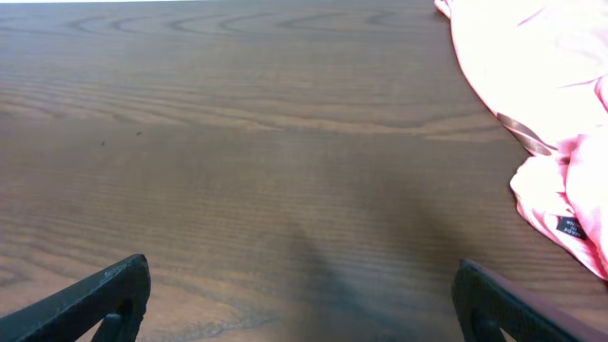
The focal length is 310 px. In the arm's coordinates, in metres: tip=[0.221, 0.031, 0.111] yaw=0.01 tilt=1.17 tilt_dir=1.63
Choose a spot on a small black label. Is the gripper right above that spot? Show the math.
Small black label: at (570, 226)
Going straight down, the gripper lands: below the image
Error right in the image: about 0.177 m
Error up in the image: about 0.078 m
Image right, in the arm's axes = (cos(yaw), sin(yaw)) = (cos(0.01), sin(0.01)) = (1.000, 0.010)
Image up, in the arm's axes = (-sin(yaw), cos(yaw)) = (-0.010, 1.000)
Move = error right * image right + error up * image up = 0.177 * (1.000, 0.010) + 0.078 * (-0.010, 1.000) = (0.176, 0.080) m
New position = tip + move = (0.221, 0.031) + (0.176, 0.080) = (0.397, 0.111) m
Distance to move = sqrt(0.176^2 + 0.080^2) = 0.193 m
Lined up (within 0.02 m)? 0.193 >= 0.02, so no
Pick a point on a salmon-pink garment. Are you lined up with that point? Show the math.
Salmon-pink garment: at (532, 66)
Going straight down, the gripper lands: below the image
Error right in the image: about 0.249 m
Error up in the image: about 0.283 m
Image right, in the arm's axes = (cos(yaw), sin(yaw)) = (cos(0.01), sin(0.01)) = (1.000, 0.010)
Image up, in the arm's axes = (-sin(yaw), cos(yaw)) = (-0.010, 1.000)
Move = error right * image right + error up * image up = 0.249 * (1.000, 0.010) + 0.283 * (-0.010, 1.000) = (0.246, 0.285) m
New position = tip + move = (0.221, 0.031) + (0.246, 0.285) = (0.467, 0.316) m
Distance to move = sqrt(0.246^2 + 0.285^2) = 0.376 m
Lined up (within 0.02 m)? 0.376 >= 0.02, so no
